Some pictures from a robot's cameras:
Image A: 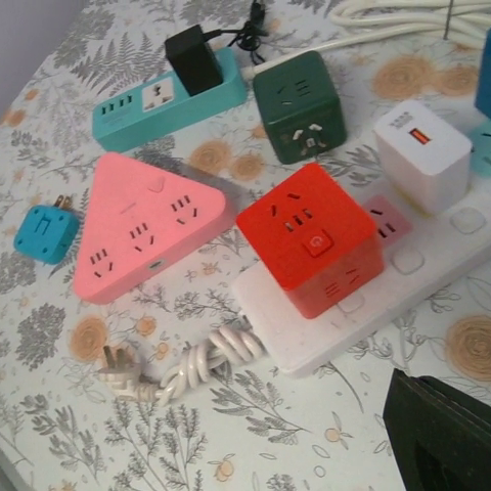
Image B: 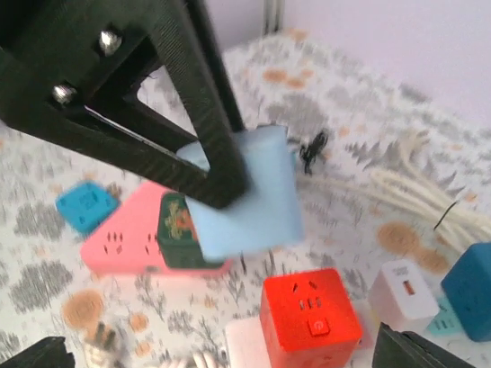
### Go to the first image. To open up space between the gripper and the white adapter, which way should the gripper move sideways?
Left

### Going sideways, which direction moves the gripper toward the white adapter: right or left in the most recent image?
Right

